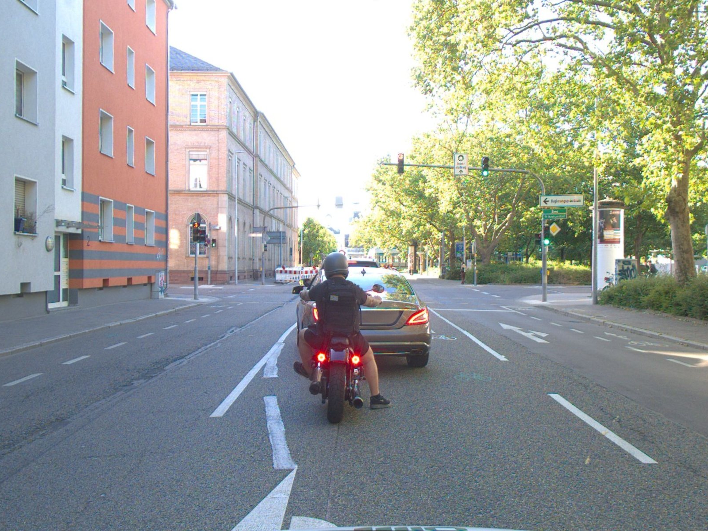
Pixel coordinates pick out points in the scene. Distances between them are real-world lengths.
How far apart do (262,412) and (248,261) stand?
50.5 m

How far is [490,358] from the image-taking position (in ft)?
38.3

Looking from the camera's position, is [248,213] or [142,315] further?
[248,213]

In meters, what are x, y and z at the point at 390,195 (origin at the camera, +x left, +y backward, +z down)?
(-3.91, -76.39, -7.14)

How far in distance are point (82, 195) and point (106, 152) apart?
306cm

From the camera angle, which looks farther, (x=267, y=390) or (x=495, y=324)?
(x=495, y=324)

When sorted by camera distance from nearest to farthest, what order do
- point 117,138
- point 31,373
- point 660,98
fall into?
point 31,373, point 660,98, point 117,138

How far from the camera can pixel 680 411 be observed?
7609 millimetres

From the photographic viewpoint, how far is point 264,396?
27.6 ft

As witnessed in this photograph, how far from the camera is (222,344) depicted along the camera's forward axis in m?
13.9

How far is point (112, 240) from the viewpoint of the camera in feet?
81.1

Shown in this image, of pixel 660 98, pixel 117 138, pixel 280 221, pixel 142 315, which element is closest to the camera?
pixel 660 98

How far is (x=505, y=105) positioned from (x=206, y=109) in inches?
1016

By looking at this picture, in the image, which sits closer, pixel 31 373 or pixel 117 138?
pixel 31 373

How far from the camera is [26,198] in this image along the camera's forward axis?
18844mm

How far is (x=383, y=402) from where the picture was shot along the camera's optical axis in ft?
24.9

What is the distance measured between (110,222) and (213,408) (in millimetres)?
18511

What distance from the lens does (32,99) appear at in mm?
18895

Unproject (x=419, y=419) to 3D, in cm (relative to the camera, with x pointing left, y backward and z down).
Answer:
(-64, -704, 144)

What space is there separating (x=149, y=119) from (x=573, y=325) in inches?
735

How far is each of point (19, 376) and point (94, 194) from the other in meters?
13.7

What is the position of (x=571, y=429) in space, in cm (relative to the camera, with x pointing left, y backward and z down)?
(-207, -676, 148)

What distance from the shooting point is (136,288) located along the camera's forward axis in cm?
2780
